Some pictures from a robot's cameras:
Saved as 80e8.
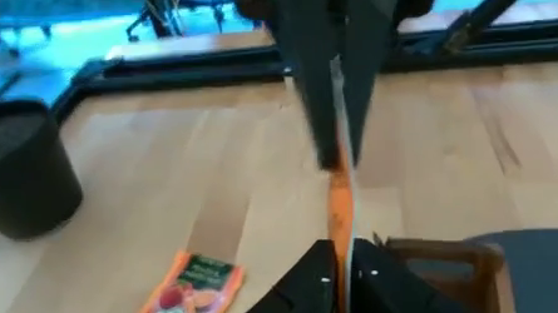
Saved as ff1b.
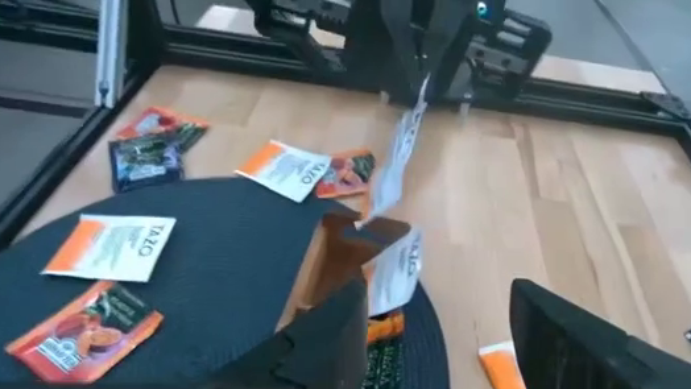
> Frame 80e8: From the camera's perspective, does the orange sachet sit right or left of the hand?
left
